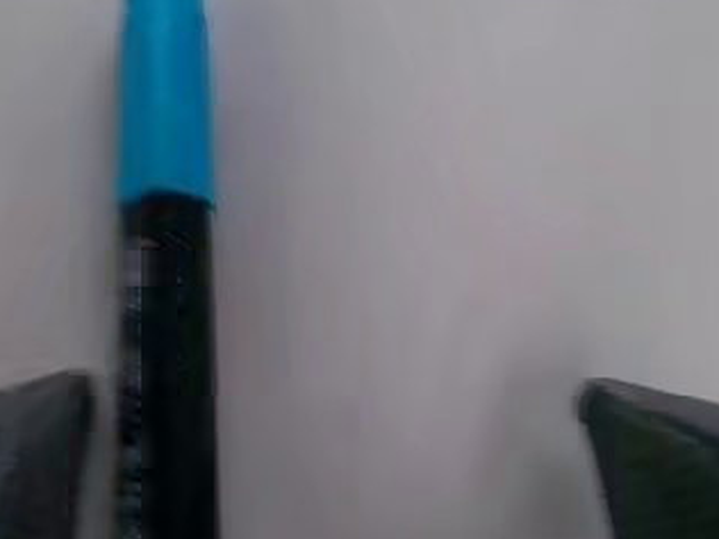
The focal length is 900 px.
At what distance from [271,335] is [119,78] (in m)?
0.041

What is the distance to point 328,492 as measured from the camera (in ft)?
0.332

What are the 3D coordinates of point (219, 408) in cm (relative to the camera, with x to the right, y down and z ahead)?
(-1.6, 1.6, 10.4)

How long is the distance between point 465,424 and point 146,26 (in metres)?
0.063

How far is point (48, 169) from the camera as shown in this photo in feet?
0.368

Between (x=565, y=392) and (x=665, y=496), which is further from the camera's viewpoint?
(x=565, y=392)

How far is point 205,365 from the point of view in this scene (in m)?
0.098

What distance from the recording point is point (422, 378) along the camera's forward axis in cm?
10.9

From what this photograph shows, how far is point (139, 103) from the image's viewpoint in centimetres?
10.9

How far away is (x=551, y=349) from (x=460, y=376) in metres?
0.012

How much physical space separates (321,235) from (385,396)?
0.073 ft

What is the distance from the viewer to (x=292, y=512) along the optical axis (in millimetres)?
100

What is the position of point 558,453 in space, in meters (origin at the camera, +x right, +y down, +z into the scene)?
(0.023, 0.021, 0.107)

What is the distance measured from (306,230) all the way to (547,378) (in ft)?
0.112

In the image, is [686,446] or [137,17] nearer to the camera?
[686,446]

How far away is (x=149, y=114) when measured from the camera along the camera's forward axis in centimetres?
10.8

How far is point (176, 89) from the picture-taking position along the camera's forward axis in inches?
4.33

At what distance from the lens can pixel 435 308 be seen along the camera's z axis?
0.113 metres

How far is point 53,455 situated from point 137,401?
0.013 metres

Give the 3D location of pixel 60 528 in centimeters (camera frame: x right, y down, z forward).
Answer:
(-2.9, 2.6, 8.4)

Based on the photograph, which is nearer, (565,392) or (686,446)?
(686,446)
